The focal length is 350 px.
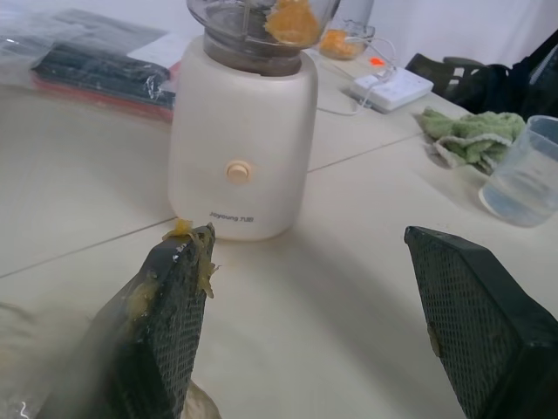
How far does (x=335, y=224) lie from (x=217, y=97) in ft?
0.580

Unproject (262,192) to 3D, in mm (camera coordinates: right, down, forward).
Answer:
(-10, -13, 288)

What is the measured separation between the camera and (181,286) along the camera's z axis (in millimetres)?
73

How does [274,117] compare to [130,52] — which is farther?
[130,52]

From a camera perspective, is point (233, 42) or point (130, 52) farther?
point (130, 52)

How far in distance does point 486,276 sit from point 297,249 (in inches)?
9.97

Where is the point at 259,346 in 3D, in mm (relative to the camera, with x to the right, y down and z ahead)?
(-10, 96, 236)

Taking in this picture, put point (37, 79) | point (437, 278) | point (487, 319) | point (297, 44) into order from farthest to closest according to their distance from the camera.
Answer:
point (37, 79), point (297, 44), point (437, 278), point (487, 319)

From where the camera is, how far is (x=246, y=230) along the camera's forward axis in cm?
31.0

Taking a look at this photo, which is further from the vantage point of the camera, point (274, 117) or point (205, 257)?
point (274, 117)

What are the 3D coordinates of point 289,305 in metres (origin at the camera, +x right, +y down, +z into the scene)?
(0.012, 0.076, 0.268)

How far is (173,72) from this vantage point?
44.0 centimetres

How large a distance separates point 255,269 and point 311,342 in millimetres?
77

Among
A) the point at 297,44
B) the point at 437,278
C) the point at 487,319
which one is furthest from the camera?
the point at 297,44

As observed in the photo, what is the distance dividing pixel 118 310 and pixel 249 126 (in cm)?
21.1

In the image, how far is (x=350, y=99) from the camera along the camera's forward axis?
60.1 cm

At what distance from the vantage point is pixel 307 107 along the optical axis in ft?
0.897

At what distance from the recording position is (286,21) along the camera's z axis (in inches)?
8.68

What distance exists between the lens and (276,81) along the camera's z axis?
0.813 ft

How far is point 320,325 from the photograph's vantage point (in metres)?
0.259

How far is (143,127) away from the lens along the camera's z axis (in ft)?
1.419

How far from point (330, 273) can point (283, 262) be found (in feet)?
0.137

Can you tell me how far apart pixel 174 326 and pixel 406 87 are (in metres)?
0.665
